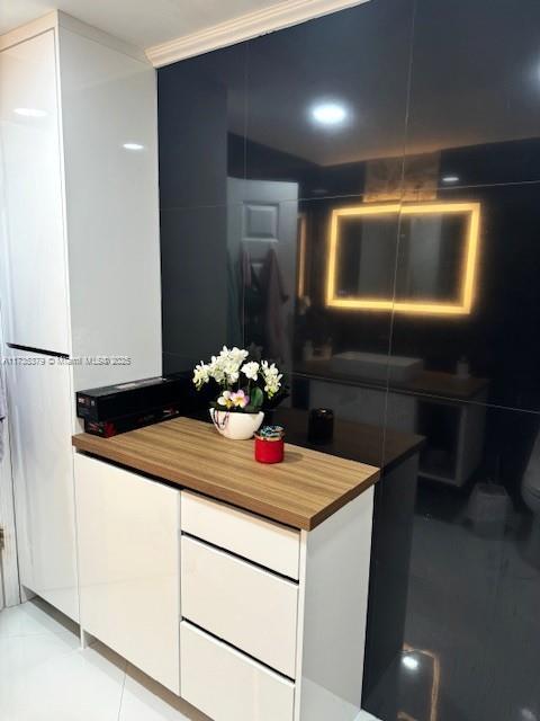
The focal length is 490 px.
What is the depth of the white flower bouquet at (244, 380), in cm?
184.7
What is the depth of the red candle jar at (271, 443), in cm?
163.5
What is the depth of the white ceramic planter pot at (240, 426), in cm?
185.8
